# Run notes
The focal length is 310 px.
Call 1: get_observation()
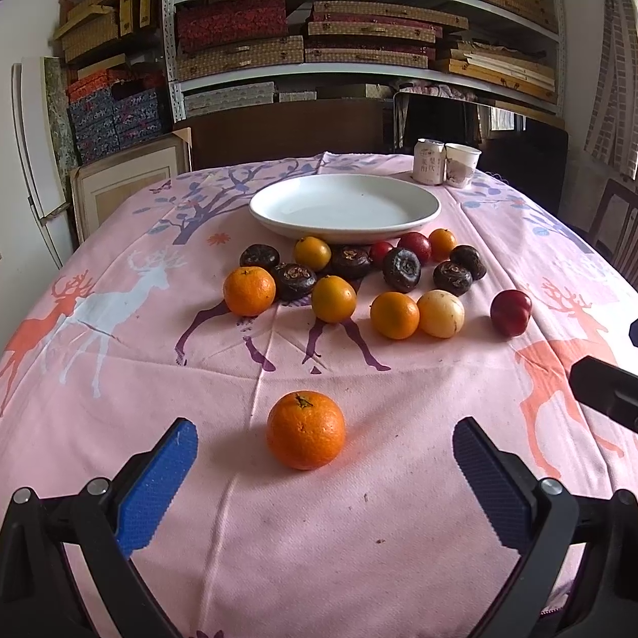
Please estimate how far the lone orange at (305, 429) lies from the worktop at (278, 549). 6.8cm
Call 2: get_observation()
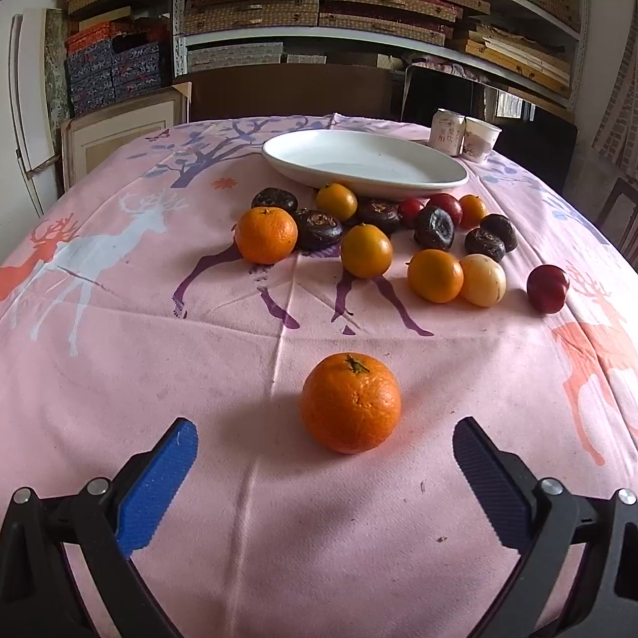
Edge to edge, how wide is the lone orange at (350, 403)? 4.4cm
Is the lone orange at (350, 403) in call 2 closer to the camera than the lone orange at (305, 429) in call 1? Yes
